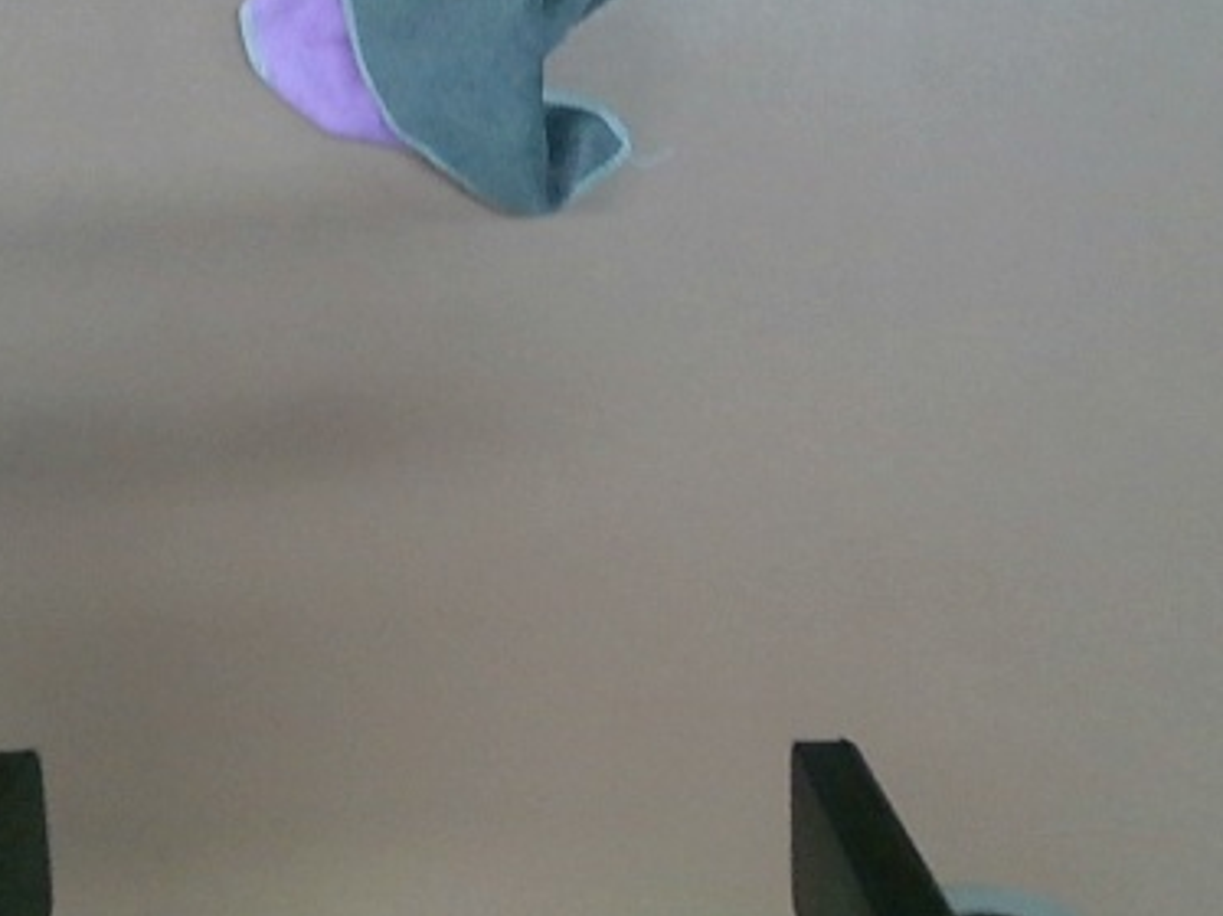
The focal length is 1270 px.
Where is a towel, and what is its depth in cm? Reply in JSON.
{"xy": [475, 53], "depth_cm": 56.2}
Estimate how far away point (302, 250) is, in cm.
60.3
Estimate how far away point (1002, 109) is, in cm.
58.6
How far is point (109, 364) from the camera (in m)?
0.616
